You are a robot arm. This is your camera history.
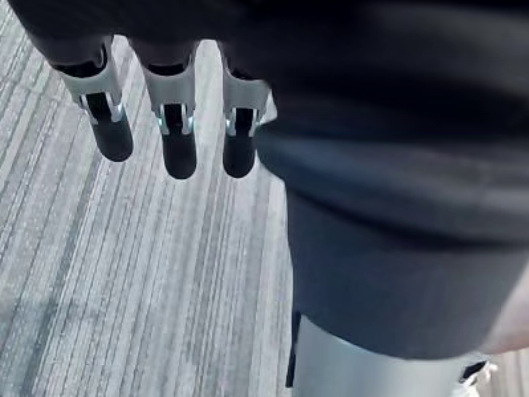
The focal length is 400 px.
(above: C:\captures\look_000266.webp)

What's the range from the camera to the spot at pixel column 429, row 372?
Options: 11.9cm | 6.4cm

6.4cm

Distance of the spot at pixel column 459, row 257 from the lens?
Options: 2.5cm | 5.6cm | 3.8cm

5.6cm

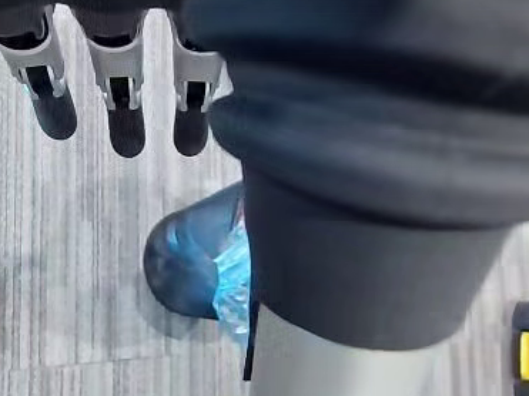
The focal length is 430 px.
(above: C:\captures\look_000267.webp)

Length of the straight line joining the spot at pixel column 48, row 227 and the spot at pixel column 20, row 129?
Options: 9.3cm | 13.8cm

13.8cm

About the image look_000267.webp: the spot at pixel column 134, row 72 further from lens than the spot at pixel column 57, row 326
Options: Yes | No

No

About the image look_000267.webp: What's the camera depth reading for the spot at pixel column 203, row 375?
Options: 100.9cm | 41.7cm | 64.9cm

64.9cm

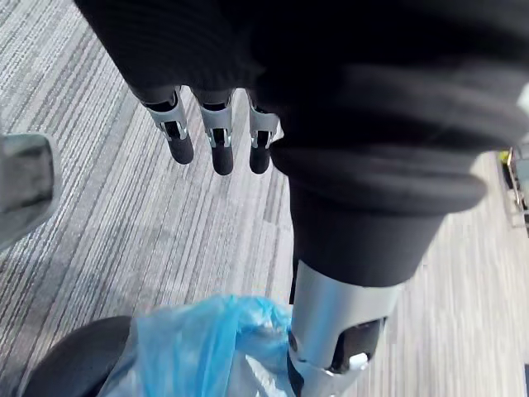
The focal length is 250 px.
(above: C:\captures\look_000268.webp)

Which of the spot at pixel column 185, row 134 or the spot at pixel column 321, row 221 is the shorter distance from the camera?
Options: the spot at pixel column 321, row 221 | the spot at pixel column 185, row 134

the spot at pixel column 321, row 221

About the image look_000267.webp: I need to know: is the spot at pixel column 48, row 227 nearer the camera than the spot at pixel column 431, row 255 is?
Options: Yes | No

No

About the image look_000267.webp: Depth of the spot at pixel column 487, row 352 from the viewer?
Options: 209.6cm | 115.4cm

115.4cm

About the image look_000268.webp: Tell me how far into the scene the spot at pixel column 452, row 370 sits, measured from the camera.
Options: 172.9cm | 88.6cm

88.6cm

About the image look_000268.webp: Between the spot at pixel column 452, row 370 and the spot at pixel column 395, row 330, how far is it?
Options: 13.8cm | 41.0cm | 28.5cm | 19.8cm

41.0cm

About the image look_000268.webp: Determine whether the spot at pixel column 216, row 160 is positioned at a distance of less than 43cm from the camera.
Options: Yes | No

Yes

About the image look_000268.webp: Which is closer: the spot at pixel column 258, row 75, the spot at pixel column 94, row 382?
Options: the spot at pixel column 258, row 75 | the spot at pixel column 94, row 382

the spot at pixel column 258, row 75

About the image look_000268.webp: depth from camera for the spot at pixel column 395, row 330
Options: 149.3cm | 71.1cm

71.1cm

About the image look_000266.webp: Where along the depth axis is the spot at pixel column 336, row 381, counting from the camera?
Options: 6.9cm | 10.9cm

6.9cm

